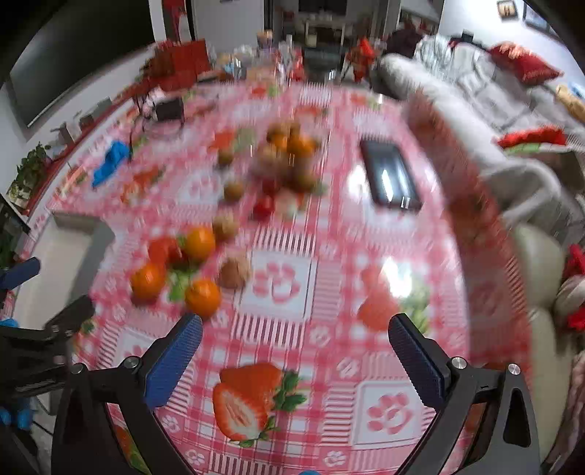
Input: Camera-to-point at (x=377, y=166) range? Answer in a sentence.
Output: It's roughly 30.7 centimetres from the lens.
Input: The point at (x=401, y=80) or the point at (x=374, y=240), which one's closer? Answer in a sentence.
Output: The point at (x=374, y=240) is nearer the lens.
Input: Which is closest to the camera between the point at (x=210, y=161) and the point at (x=114, y=253)? Answer in a sentence.
Output: The point at (x=114, y=253) is nearer.
Input: For this image, is the point at (x=365, y=302) less than 13 centimetres away from the camera? Reply YES or NO.
Output: NO
